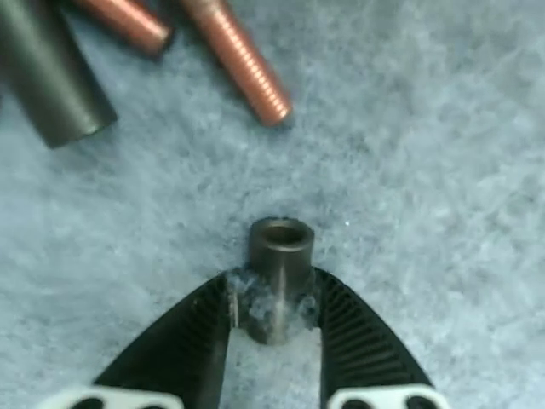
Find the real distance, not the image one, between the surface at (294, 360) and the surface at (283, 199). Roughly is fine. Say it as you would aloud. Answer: Six centimetres.
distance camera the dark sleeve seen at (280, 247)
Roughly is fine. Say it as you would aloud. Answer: Ten centimetres.
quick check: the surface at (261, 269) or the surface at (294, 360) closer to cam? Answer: The surface at (261, 269).
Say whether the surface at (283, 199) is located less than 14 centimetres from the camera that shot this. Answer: Yes.
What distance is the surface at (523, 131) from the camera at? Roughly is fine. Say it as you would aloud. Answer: Ten centimetres.
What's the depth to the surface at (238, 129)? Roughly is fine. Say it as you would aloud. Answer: Ten centimetres.
